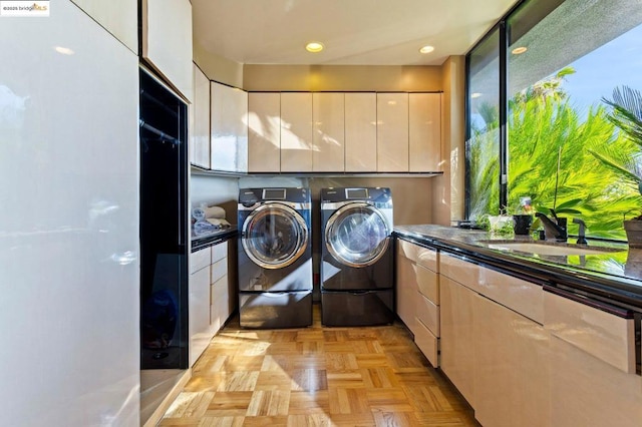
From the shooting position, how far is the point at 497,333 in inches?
52.0

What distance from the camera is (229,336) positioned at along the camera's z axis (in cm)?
271

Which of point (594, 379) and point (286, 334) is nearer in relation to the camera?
point (594, 379)

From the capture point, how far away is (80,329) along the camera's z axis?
0.97 m

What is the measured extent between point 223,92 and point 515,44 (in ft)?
7.69

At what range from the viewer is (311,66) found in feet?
10.9

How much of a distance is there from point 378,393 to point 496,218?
1.33 m

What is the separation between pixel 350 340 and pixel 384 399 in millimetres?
812

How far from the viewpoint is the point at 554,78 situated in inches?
79.8

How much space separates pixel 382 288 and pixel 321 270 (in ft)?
1.80

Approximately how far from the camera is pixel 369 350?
2.44 m

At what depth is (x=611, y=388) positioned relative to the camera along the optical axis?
81 cm

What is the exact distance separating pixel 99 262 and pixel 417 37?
2728 millimetres

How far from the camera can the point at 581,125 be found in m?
1.79

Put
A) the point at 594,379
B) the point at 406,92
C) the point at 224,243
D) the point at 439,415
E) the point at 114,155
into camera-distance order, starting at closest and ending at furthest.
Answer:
1. the point at 594,379
2. the point at 114,155
3. the point at 439,415
4. the point at 224,243
5. the point at 406,92

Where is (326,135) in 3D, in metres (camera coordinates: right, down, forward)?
(0.05, -0.75, 3.24)

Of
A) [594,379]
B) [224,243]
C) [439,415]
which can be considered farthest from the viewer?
[224,243]

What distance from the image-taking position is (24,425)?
0.78 meters

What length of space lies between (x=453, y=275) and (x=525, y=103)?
1.40 m

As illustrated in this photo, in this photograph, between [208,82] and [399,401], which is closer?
[399,401]

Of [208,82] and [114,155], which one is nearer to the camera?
[114,155]

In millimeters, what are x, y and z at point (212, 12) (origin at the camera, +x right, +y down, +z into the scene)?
(-750, -1386, 2318)

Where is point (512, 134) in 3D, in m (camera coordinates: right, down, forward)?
(1.39, -0.57, 2.45)
